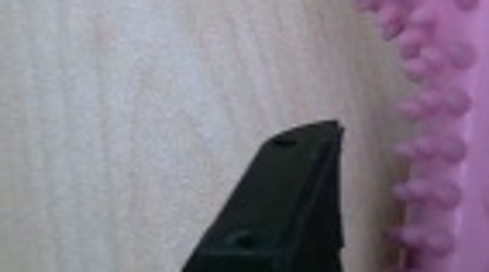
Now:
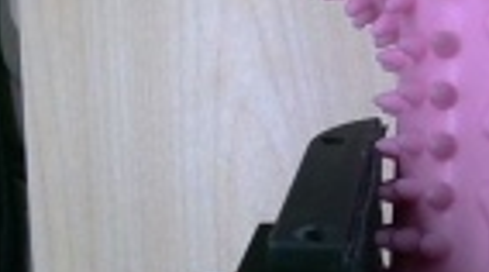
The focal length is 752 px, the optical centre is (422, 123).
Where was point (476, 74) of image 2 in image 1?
moved
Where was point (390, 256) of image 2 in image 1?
on the gripper
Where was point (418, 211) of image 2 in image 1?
on the gripper
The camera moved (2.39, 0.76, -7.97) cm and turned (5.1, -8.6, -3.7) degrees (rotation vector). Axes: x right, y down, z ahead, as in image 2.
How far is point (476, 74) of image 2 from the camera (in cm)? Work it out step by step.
Match in image 1: it moved, so can't triangulate
Depth ~ 7.4 cm
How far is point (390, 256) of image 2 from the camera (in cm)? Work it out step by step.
Match in image 1: it moves with the camera, so can't triangulate
Depth ~ 7.7 cm
